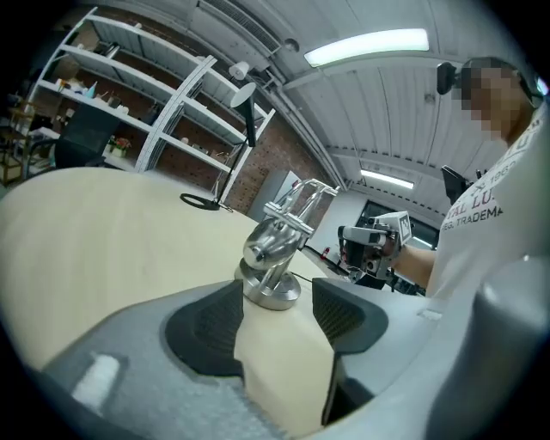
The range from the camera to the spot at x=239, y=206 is 90.5 inches.
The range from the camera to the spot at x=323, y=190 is 9.5 inches.
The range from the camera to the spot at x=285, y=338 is 5.8 inches.
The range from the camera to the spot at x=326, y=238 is 165.9 inches.
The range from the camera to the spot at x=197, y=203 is 20.9 inches.
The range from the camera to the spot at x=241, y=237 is 17.8 inches.
